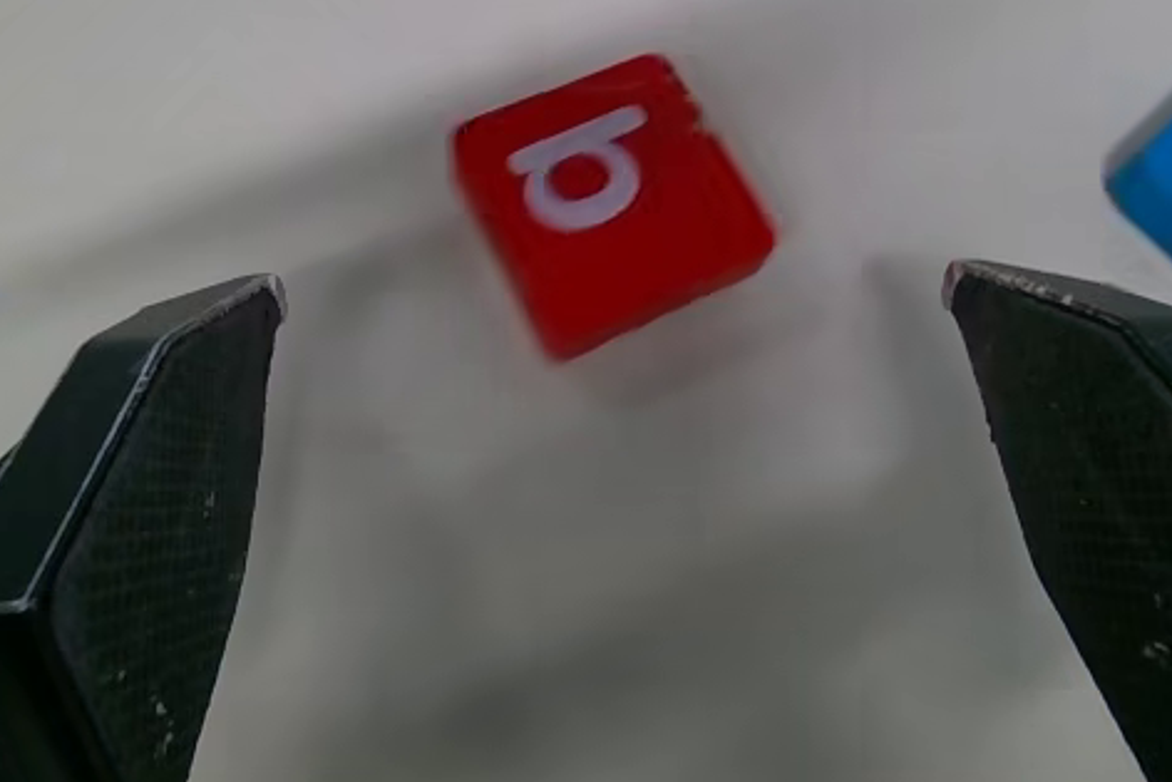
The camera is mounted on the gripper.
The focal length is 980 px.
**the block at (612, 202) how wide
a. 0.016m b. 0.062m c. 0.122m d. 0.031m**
d

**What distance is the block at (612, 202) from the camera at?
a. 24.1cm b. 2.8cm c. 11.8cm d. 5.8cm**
c

